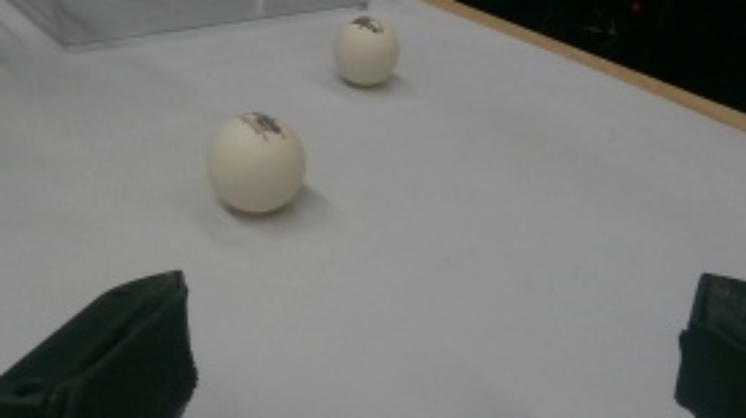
(1) How much jaw opening does the white table tennis ball seen at (256, 162) require? (Unit: centimeters)
Solution: Roughly 4 cm
(2) Depth estimate for the white table tennis ball seen at (256, 162), please. (Unit: centimeters)
Solution: Roughly 22 cm
